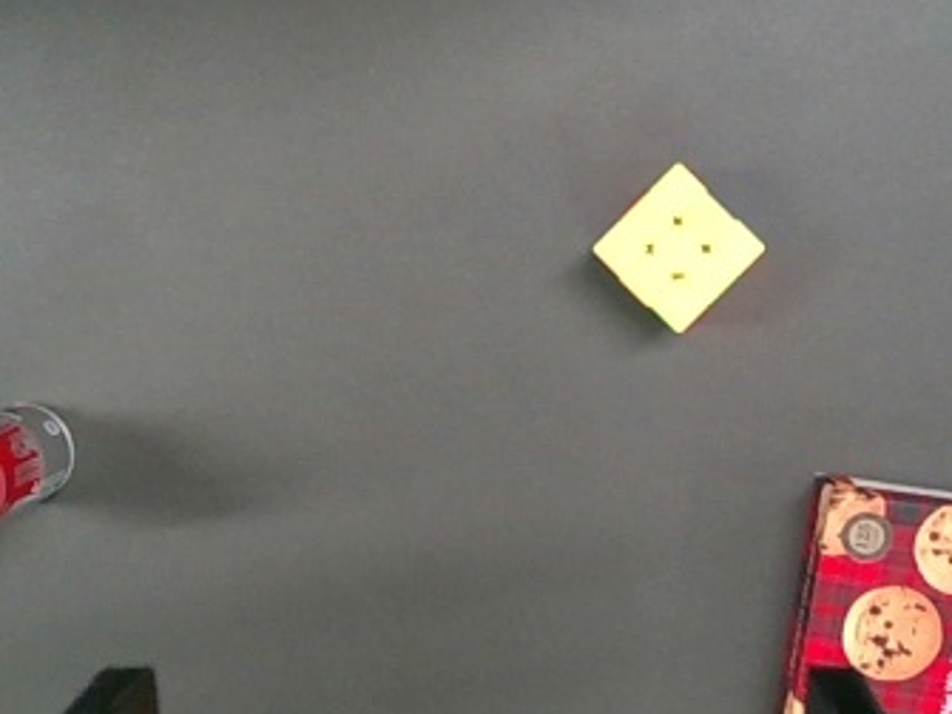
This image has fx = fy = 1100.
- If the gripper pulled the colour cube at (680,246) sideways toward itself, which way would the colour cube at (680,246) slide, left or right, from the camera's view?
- left
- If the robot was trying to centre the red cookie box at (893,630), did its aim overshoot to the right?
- no
